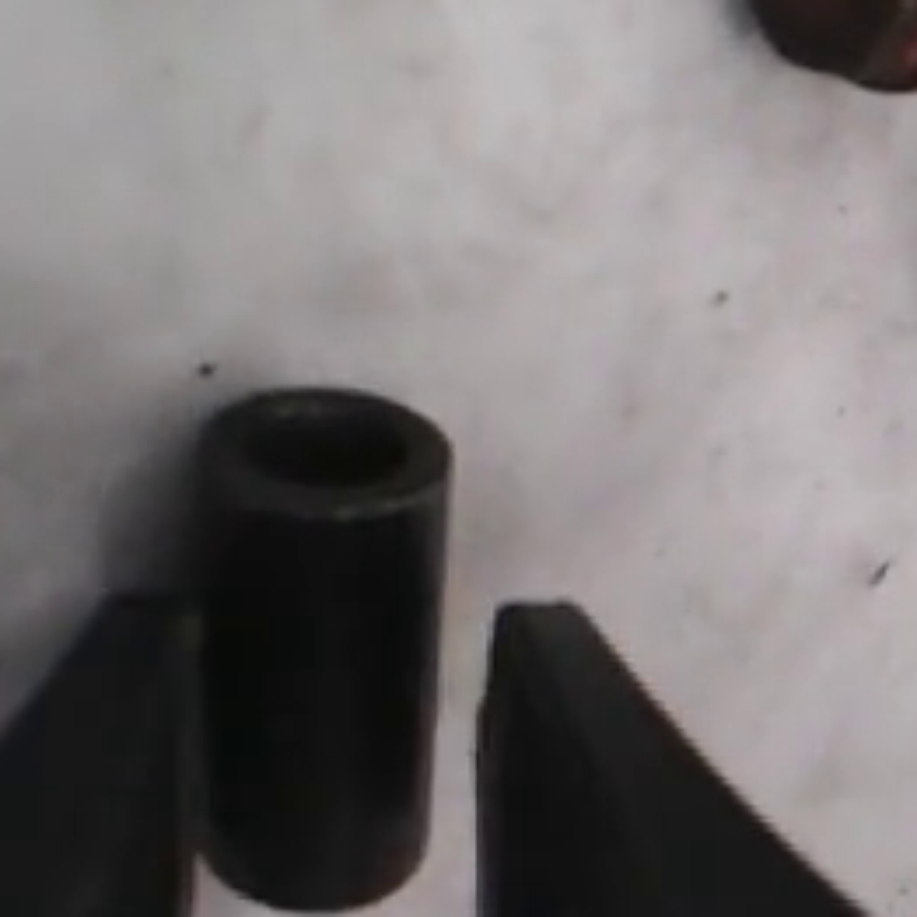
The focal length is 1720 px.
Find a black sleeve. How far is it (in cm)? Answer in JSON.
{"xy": [320, 551], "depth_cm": 11.1}
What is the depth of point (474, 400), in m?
0.136
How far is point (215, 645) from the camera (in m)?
0.118
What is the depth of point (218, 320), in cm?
11.9
